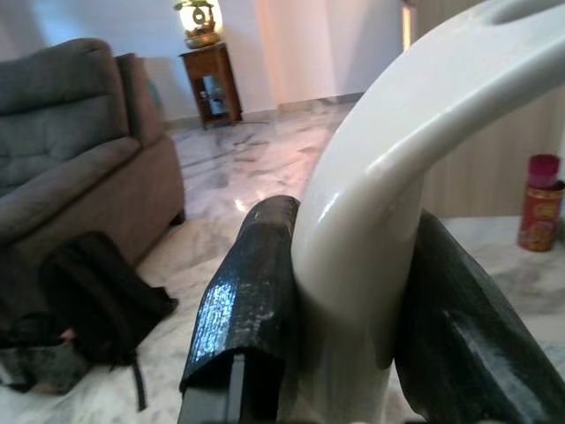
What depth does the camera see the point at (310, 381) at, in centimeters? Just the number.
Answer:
7.0
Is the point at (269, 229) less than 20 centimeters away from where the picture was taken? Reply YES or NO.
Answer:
YES
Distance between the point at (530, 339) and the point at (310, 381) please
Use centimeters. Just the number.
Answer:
3.9
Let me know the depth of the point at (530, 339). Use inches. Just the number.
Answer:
2.3
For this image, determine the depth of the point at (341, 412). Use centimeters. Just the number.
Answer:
7.7
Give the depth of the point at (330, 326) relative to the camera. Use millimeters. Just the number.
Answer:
61
